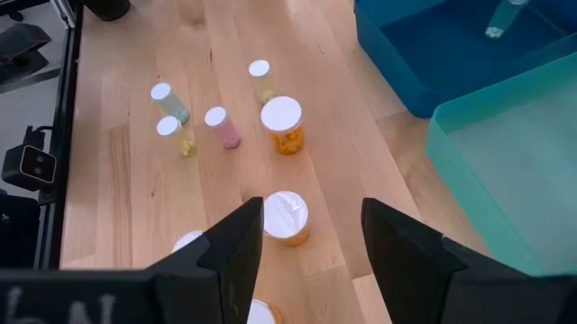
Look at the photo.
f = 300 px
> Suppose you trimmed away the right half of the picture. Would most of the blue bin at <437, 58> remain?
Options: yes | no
no
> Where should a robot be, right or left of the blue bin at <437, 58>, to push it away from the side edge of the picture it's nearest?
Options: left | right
right
